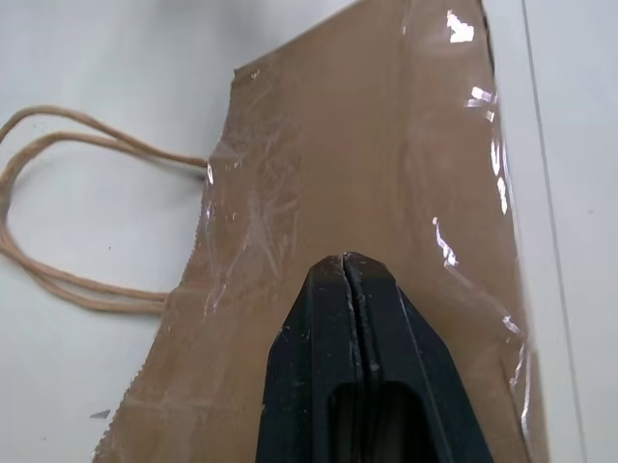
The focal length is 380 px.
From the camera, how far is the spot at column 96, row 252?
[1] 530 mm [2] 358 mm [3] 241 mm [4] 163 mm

4

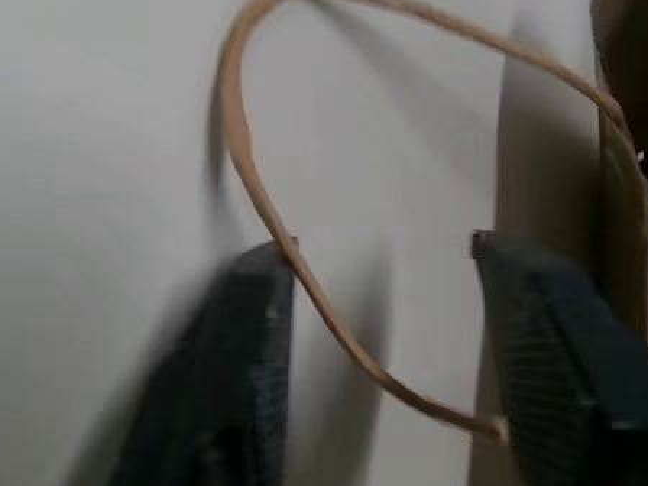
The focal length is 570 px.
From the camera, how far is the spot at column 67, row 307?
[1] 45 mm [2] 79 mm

2

